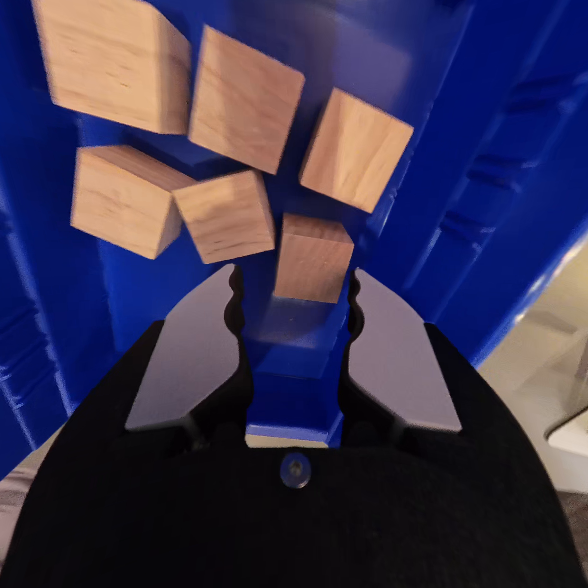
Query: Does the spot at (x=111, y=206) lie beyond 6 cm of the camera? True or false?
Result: true
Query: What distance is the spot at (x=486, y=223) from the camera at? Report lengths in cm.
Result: 10.0 cm
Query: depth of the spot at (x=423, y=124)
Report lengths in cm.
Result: 14.1 cm
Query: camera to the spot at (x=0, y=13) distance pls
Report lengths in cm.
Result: 9.5 cm
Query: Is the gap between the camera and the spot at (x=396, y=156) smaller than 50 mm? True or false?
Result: false
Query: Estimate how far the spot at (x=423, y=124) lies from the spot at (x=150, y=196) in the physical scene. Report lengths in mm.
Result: 148 mm
